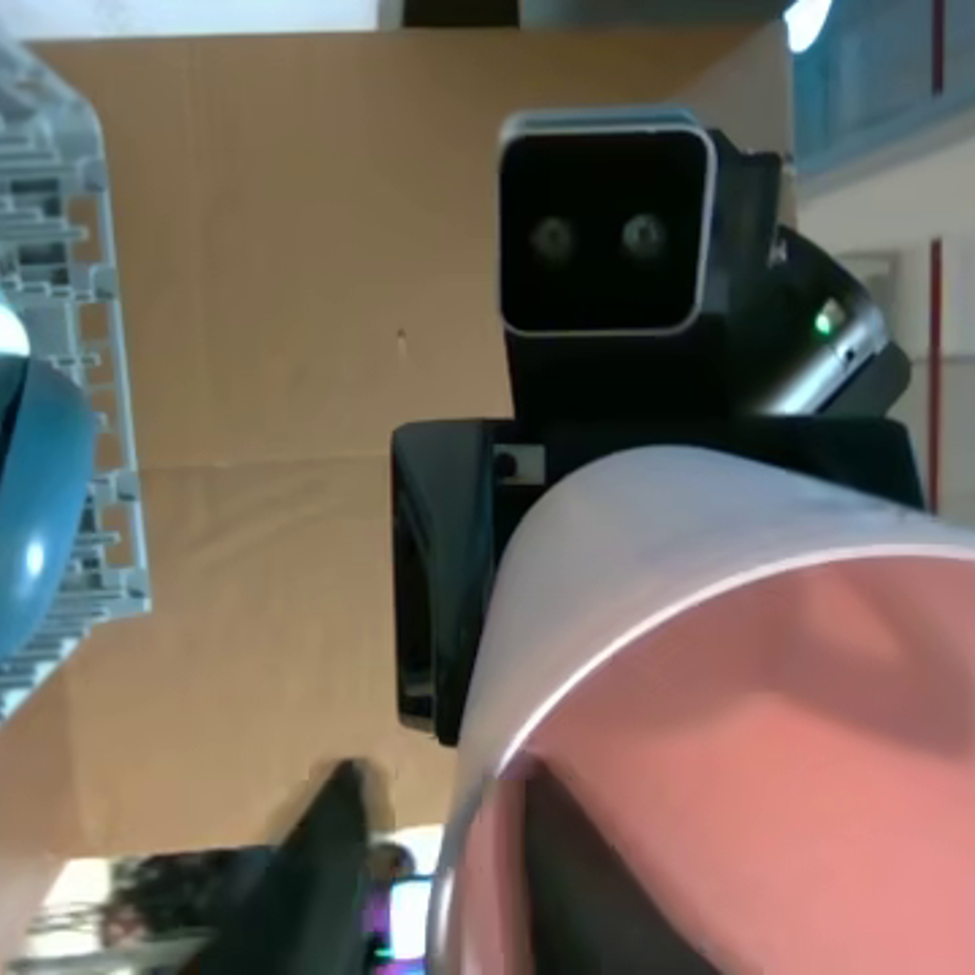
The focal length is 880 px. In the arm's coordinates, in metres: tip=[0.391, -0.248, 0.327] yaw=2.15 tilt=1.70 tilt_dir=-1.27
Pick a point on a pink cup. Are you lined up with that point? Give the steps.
Pink cup: pixel (900, 746)
Where the gripper would land if it went straight down: (437, 799)
Offset right in the picture: about -0.011 m (as if seen from straight overhead; perspective puts the point's pixel right of the landing spot)
Offset up in the picture: about 0.019 m
Picture right, in the arm's axes = (cos(yaw), sin(yaw)) = (cos(2.15), sin(2.15)) = (-0.547, 0.837)
Picture up, in the arm's axes = (-sin(yaw), cos(yaw)) = (-0.837, -0.547)
Move = offset right * picture right + offset up * picture up = -0.011 * (-0.547, 0.837) + 0.019 * (-0.837, -0.547) = (-0.010, -0.020) m
New position = tip + move = (0.391, -0.248) + (-0.010, -0.020) = (0.381, -0.268) m
Length of the move = sqrt((-0.010)^2 + (-0.020)^2) = 0.022 m
Lined up (within 0.02 m)? 0.022 >= 0.02, so no
